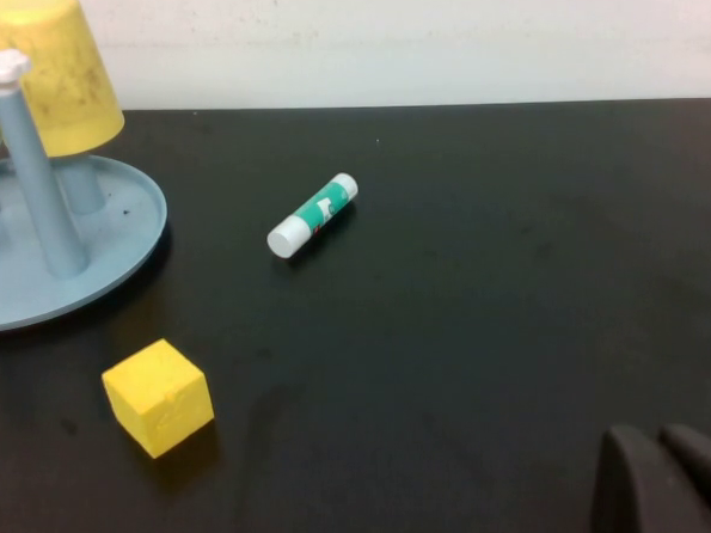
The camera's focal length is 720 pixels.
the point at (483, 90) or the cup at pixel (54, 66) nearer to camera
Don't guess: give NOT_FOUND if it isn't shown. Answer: The cup at pixel (54, 66).
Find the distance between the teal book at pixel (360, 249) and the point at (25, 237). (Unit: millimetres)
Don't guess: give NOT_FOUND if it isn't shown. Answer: NOT_FOUND
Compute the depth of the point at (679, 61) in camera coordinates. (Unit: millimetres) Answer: Approximately 623 millimeters.
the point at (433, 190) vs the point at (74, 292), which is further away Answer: The point at (433, 190).
